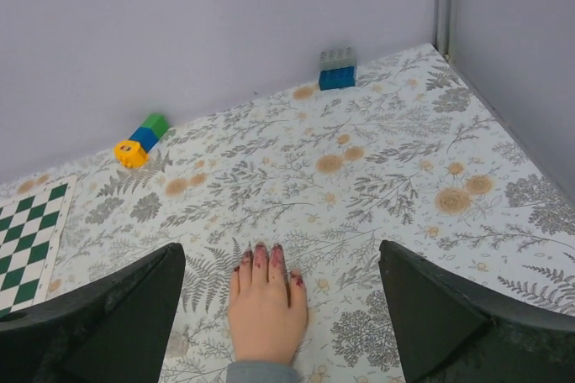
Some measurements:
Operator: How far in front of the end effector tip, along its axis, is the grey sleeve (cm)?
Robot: 0.6
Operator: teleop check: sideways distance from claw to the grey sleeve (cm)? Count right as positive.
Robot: -1.7
